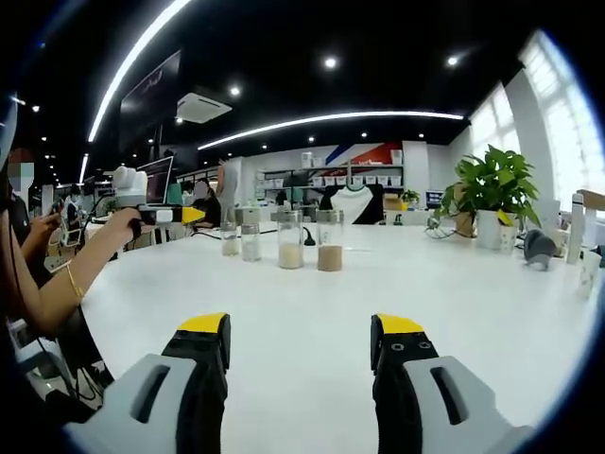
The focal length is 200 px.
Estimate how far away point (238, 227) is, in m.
1.081
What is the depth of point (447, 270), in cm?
33.7
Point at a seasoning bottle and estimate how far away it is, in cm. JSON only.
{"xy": [331, 219], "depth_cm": 38.4}
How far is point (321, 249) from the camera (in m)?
0.402
